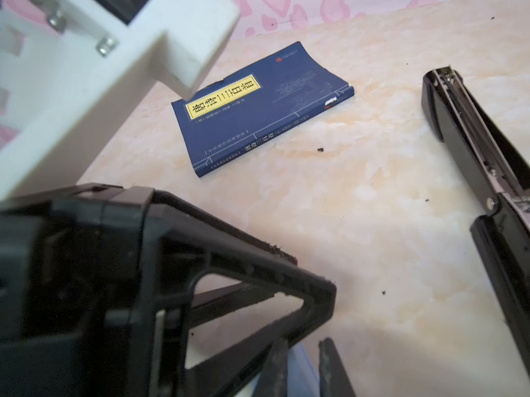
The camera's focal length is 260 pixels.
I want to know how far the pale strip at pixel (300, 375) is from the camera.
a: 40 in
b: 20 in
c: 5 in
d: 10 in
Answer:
c: 5 in
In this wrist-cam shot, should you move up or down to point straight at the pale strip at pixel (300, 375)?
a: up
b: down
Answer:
b: down
